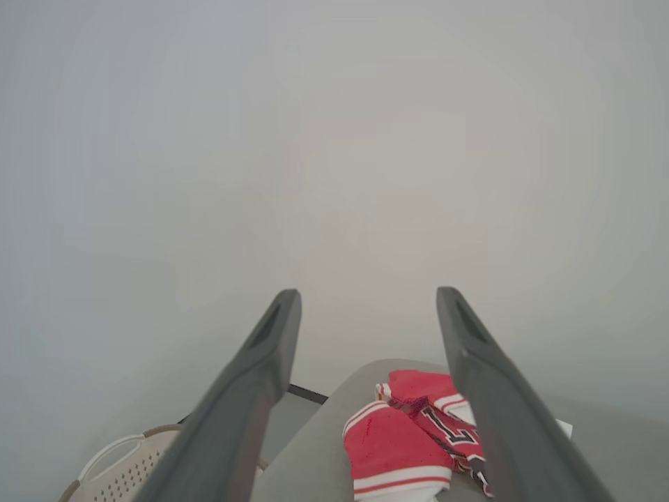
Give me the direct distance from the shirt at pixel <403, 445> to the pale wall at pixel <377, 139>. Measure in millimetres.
Best guess: 508 mm.
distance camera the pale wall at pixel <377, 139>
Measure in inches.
25.2 in.
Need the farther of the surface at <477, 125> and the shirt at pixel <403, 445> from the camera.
It's the surface at <477, 125>.
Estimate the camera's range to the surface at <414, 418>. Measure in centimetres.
That's 36.5 cm.
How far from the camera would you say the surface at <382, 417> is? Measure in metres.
Maybe 0.347 m.
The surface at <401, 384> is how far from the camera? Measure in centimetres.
It's 39.4 cm away.
